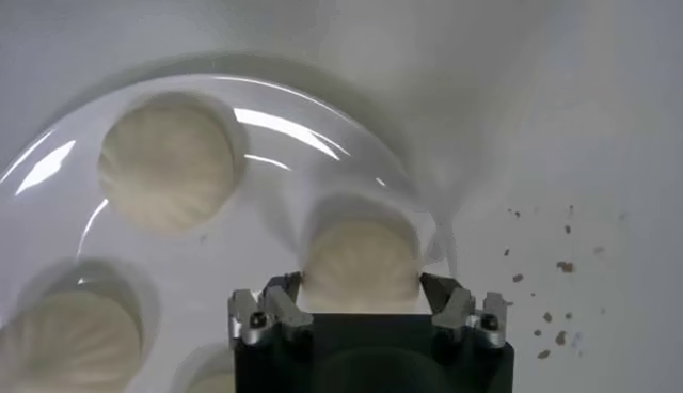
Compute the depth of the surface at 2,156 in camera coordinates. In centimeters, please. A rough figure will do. 23 cm from the camera.
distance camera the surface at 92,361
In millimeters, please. About 194 mm from the camera.
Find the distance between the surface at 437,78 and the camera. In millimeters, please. Around 263 mm.
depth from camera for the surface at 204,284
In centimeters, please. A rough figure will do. Somewhere near 24 cm.
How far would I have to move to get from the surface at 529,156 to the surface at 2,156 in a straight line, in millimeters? Roughly 376 mm.
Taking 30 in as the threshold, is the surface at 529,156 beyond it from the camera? No.
